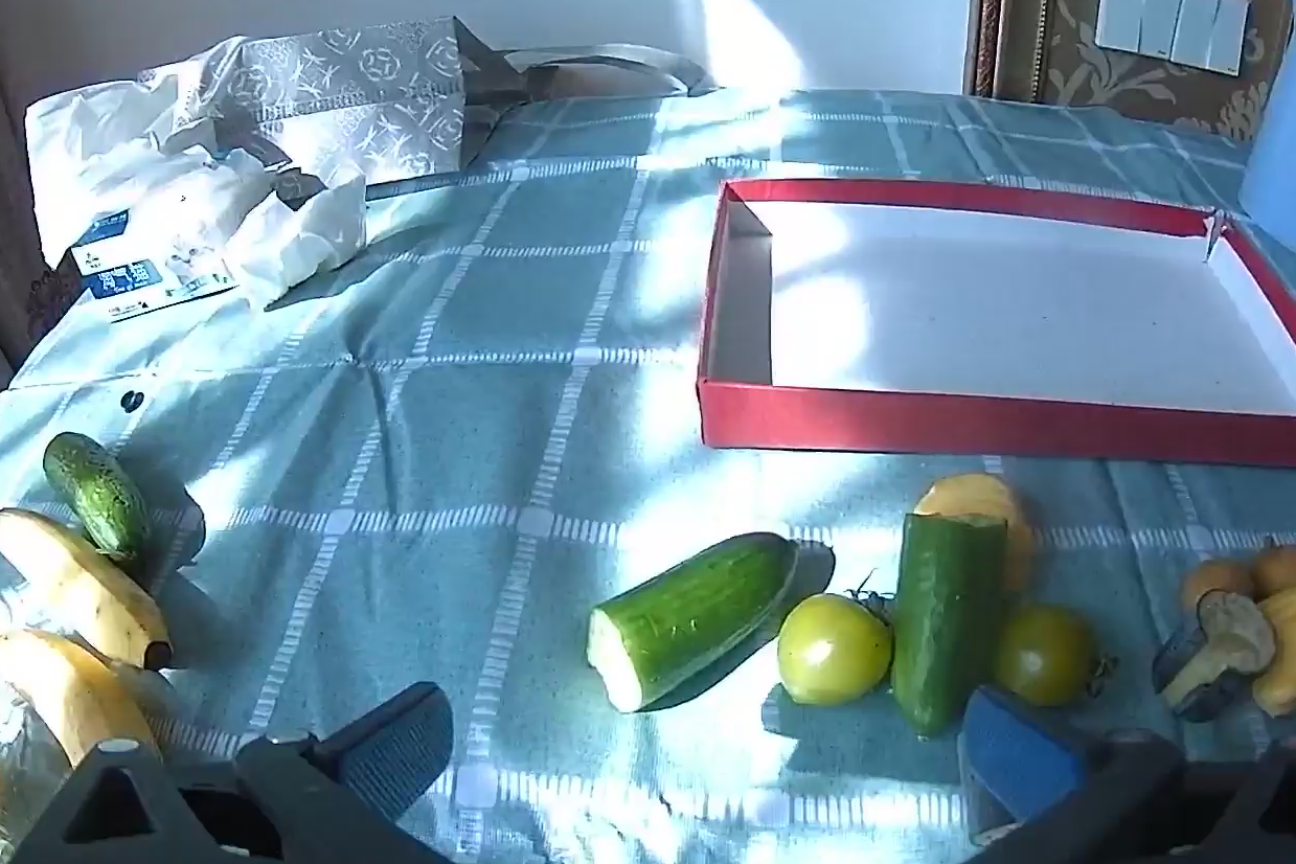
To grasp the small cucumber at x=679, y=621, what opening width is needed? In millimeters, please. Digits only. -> 31
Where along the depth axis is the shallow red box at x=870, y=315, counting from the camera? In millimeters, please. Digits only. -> 372
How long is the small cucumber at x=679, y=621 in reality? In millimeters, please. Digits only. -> 73
